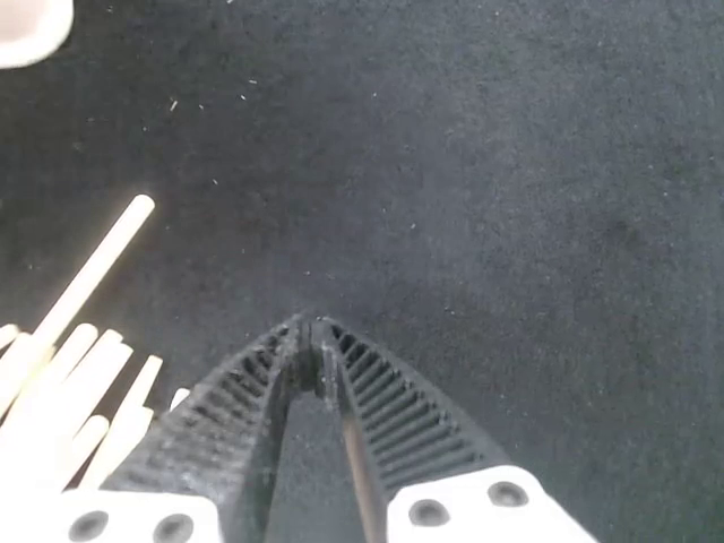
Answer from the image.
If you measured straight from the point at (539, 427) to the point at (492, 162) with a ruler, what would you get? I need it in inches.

3.2 inches

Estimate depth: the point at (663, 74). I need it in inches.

6.5 inches

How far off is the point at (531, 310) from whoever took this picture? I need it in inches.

6.1 inches

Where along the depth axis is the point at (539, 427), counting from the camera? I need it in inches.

5.9 inches

